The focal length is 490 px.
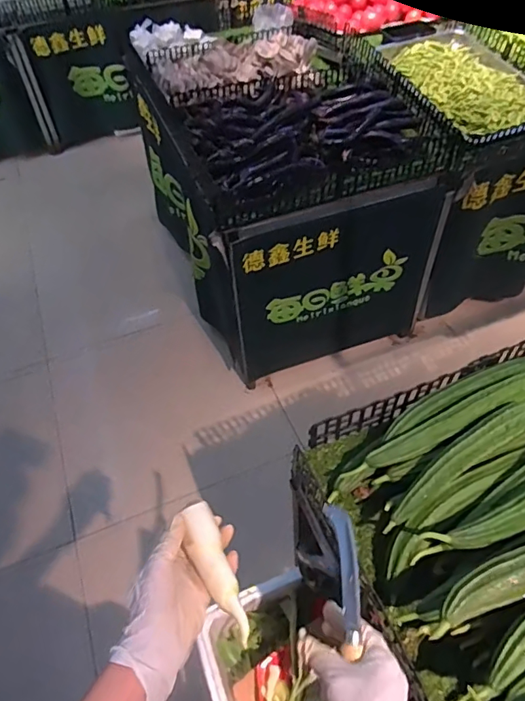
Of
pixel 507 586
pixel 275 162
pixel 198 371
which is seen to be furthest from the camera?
pixel 198 371

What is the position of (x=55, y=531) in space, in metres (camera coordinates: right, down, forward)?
(-0.654, 0.572, 1.537)

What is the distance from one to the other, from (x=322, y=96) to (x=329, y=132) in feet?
0.438

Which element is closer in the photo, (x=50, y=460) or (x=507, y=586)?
(x=507, y=586)

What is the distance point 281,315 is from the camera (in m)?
1.557

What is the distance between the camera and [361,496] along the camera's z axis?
30.56 inches

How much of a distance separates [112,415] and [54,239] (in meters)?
1.353

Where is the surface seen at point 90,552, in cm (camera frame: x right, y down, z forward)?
(-52.9, 61.9, 149.1)

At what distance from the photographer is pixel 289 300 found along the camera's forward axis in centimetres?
152.8

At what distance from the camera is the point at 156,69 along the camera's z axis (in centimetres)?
156.6

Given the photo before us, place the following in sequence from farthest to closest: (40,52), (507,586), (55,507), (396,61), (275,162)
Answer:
(40,52) → (55,507) → (396,61) → (275,162) → (507,586)

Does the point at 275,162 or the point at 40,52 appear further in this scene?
the point at 40,52

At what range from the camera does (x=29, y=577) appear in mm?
1449

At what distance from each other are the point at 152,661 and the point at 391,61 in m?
1.568

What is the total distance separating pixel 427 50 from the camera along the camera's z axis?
1435mm

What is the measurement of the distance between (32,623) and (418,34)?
2.085 meters

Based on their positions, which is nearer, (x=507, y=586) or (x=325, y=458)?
(x=507, y=586)

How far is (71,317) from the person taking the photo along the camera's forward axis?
2765mm

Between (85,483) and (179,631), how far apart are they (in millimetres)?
1336

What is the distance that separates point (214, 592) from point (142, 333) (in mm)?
1630

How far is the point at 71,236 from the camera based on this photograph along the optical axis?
2714 mm

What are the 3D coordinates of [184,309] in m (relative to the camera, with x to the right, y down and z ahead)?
(-0.321, -0.168, 1.996)

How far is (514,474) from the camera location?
68.5cm
